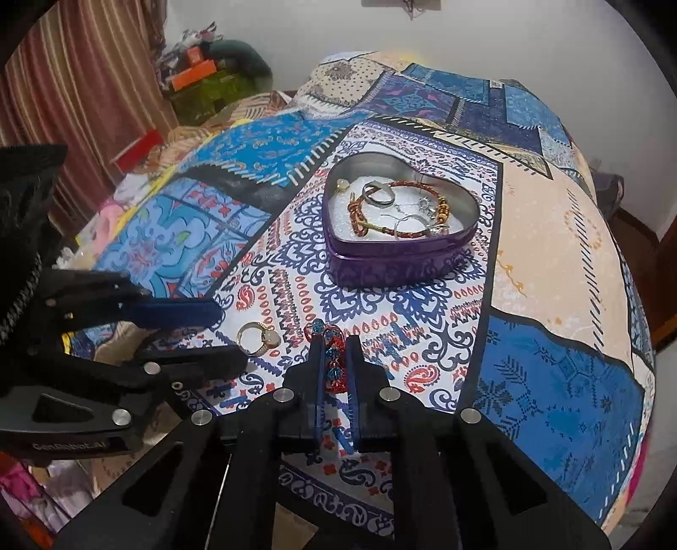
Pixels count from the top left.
what is distance of the surface at (x=224, y=257) to the camera
Measure in cm. Round it. Number only.
19
Say whether the open purple heart-shaped tin at (x=402, y=262) is located less than 25 centimetres from the camera that shot this.
yes
the depth at the surface at (x=186, y=408)? Measure in cm. Round it. Number only.
10
Which is closest to the camera between the surface at (x=144, y=392) and the surface at (x=332, y=409)?
surface at (x=144, y=392)
Who's closer to the camera, the surface at (x=418, y=158) or the surface at (x=335, y=258)?
surface at (x=335, y=258)
I want to know how far the surface at (x=372, y=307) is from the camera. Measure in cm. Round it. Number only.
13
